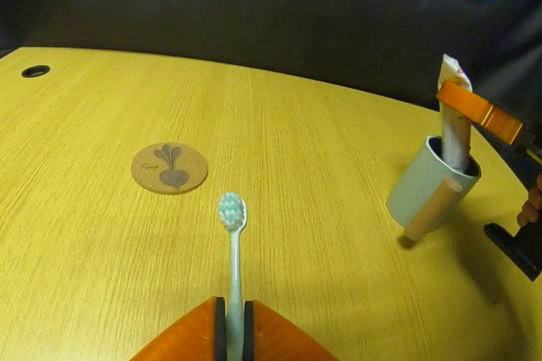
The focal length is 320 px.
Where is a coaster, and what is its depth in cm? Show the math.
Location: (171, 169)
Opposite edges: (131, 168), (207, 168)
Apparent span = 207 − 131 = 76 px
True span ≈ 8.4 cm
Distance = focal length × true span ÷ apparent span = 320 × 8.4 ÷ 76 = 35.4 cm
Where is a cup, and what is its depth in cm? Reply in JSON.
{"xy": [424, 181], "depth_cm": 28.9}
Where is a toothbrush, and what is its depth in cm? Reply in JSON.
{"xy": [233, 214], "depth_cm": 16.8}
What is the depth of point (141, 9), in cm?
48.9
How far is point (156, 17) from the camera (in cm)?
50.4
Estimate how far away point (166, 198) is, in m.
0.310
